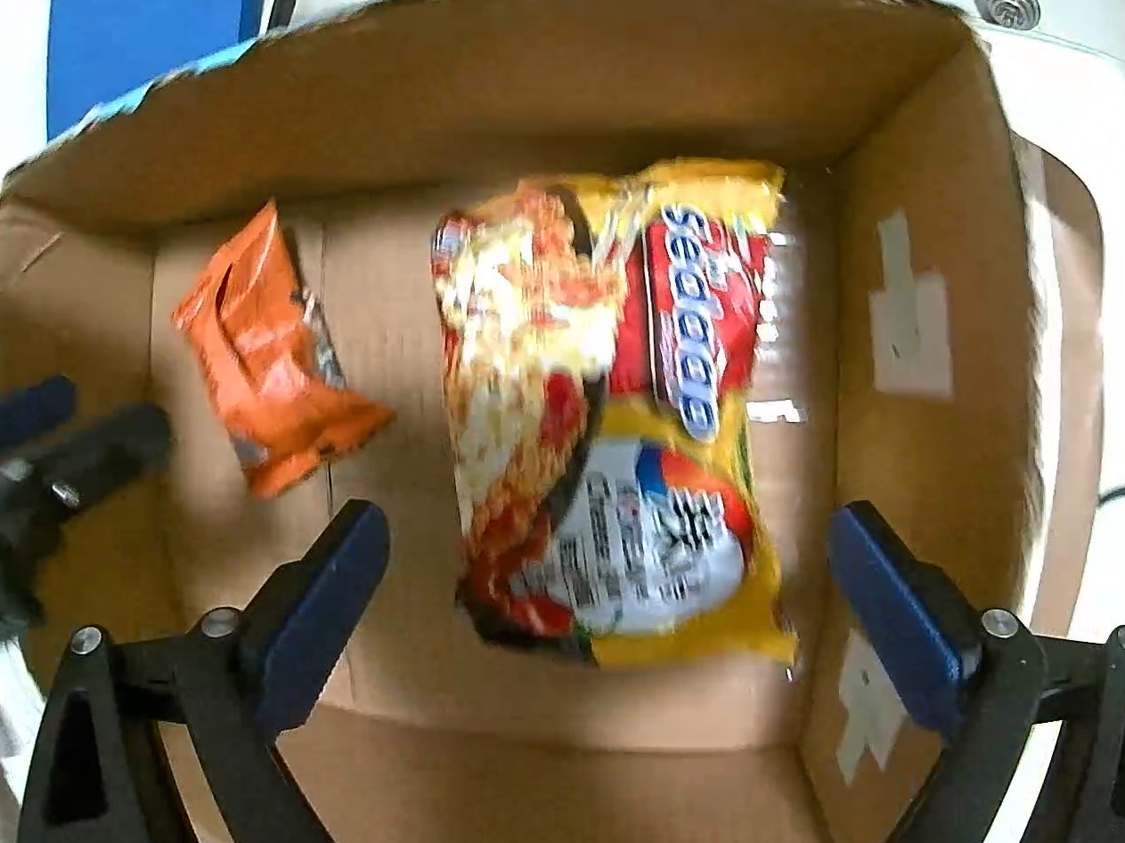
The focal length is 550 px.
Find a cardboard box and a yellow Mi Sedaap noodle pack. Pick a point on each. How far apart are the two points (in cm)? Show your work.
Cardboard box: at (465, 767), depth ≈ 16.0 cm
Yellow Mi Sedaap noodle pack: at (599, 305), depth ≈ 13.8 cm
Offset across the image ≈ 18.0 cm
Depth offset = 16.0 - 13.8 = 2.2 cm
Straight-line distance = sqrt(offset across the image^2 + depth offset^2) = sqrt(18.0^2 + 2.2^2) = 18.1 cm
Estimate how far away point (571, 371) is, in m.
0.14
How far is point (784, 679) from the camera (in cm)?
16.8
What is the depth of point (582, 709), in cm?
17.3
